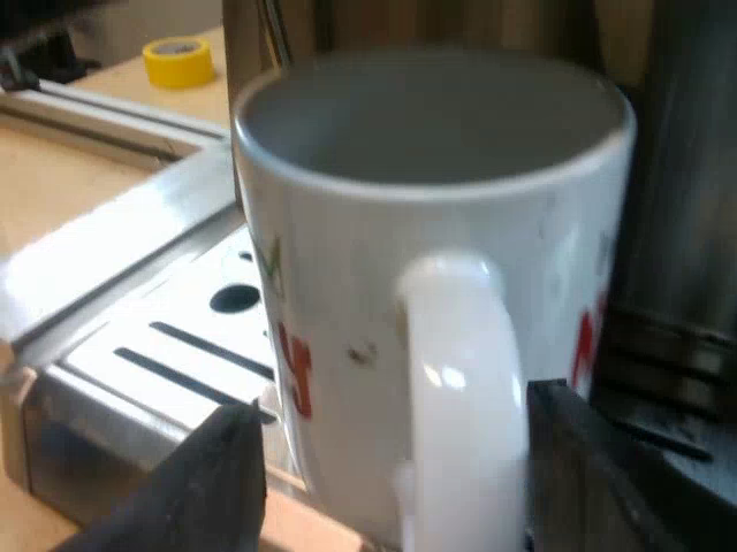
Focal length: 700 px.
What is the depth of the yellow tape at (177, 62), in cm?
57.3
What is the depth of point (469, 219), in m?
0.118
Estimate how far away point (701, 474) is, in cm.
18.6
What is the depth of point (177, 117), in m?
0.470
